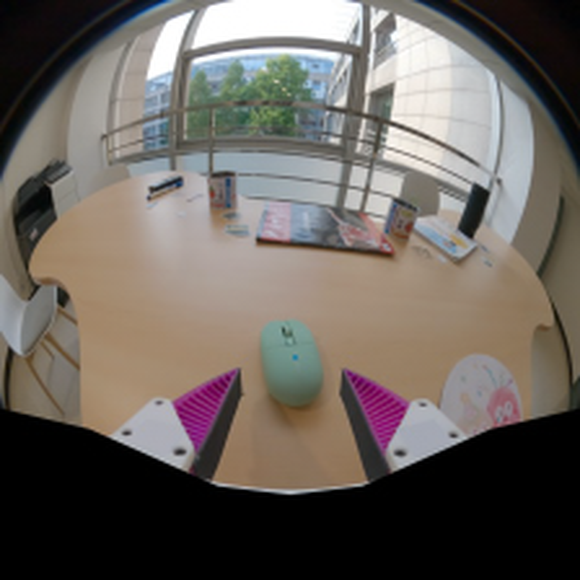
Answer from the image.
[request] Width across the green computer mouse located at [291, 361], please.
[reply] 2.1 inches
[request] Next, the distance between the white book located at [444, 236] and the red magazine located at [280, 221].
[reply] 18.6 inches
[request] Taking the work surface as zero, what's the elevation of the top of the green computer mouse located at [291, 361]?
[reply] 1.5 inches
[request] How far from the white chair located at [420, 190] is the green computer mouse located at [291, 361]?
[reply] 59.5 inches
